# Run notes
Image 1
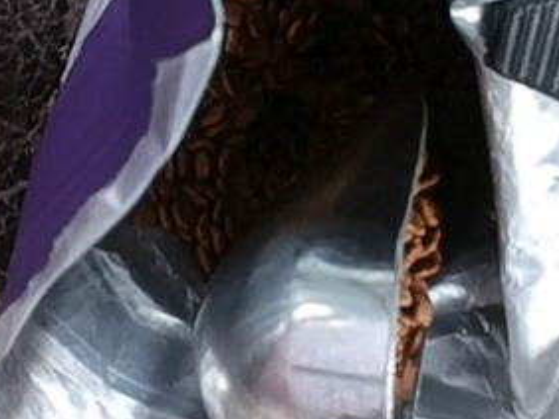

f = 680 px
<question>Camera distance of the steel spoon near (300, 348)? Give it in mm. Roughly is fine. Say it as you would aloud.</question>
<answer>ninety millimetres</answer>
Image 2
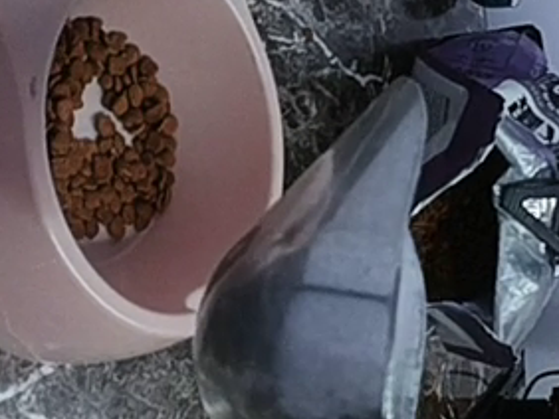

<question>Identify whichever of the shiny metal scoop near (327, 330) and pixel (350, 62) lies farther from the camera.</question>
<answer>pixel (350, 62)</answer>
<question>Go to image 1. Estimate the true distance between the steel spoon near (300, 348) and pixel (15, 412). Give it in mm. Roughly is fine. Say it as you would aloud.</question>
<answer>fifty-seven millimetres</answer>
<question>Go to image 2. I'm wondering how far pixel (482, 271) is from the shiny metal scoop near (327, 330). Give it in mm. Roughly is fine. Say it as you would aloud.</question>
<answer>four hundred eighteen millimetres</answer>
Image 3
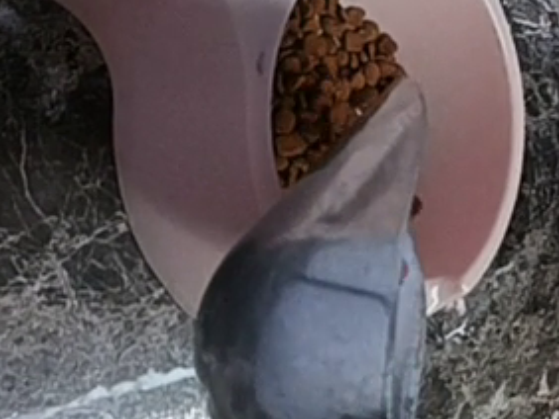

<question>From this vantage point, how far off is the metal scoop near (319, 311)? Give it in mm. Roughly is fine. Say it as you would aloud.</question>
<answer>ninety-two millimetres</answer>
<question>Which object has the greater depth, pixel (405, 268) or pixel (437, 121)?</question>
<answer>pixel (437, 121)</answer>
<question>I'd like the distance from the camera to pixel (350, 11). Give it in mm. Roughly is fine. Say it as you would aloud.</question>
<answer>two hundred fifty millimetres</answer>
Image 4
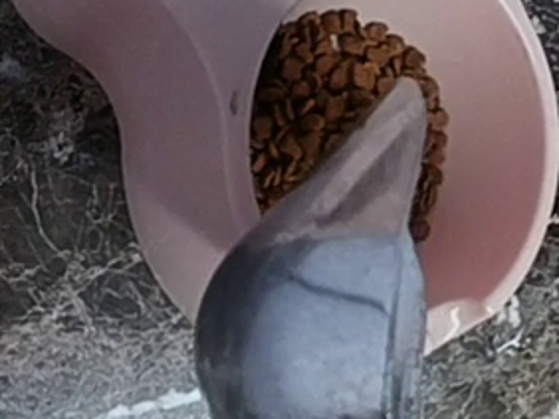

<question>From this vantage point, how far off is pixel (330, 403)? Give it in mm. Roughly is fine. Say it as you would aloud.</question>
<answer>eighty-nine millimetres</answer>
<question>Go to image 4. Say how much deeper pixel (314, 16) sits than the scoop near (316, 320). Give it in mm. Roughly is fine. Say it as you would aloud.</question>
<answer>one hundred thirty-eight millimetres</answer>
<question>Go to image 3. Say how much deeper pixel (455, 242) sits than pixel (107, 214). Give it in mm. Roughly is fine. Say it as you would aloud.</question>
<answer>forty-six millimetres</answer>
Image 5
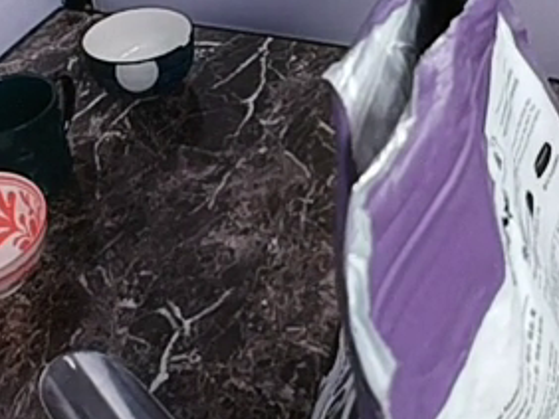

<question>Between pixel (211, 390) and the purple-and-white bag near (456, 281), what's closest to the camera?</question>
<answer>the purple-and-white bag near (456, 281)</answer>
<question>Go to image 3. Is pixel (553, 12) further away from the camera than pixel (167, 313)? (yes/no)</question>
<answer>yes</answer>
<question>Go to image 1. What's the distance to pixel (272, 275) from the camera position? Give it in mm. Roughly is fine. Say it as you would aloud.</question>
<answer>ninety-three millimetres</answer>
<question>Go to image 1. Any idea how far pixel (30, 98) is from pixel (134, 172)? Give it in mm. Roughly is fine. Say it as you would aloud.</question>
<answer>one hundred five millimetres</answer>
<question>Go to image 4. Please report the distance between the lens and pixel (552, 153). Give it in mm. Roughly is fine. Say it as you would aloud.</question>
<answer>two hundred thirty-five millimetres</answer>
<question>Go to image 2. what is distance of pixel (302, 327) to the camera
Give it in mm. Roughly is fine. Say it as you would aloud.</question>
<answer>ninety-five millimetres</answer>
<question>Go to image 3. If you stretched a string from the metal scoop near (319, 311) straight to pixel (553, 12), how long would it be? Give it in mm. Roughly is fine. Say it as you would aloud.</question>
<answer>three hundred forty millimetres</answer>
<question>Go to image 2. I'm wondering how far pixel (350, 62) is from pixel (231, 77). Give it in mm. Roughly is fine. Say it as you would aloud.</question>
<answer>two hundred ten millimetres</answer>
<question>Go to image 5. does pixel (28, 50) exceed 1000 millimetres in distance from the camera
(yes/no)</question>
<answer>no</answer>
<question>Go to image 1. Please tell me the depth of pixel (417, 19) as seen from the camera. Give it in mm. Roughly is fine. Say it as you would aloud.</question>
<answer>one hundred eighty-three millimetres</answer>
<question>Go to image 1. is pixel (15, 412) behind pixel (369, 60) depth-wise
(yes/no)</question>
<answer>no</answer>
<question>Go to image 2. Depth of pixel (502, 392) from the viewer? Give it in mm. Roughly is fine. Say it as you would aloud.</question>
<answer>seven hundred ninety millimetres</answer>
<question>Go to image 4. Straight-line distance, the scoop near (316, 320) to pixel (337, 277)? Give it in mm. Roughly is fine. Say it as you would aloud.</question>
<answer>seven millimetres</answer>
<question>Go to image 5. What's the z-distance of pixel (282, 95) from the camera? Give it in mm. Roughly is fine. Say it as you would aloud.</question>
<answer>six hundred seventy-five millimetres</answer>
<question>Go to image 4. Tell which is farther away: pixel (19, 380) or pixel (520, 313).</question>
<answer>pixel (520, 313)</answer>
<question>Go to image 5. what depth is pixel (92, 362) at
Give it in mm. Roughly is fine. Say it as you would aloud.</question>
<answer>three hundred eighty-five millimetres</answer>
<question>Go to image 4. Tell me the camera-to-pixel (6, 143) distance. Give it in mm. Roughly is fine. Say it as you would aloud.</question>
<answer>one hundred ninety-three millimetres</answer>
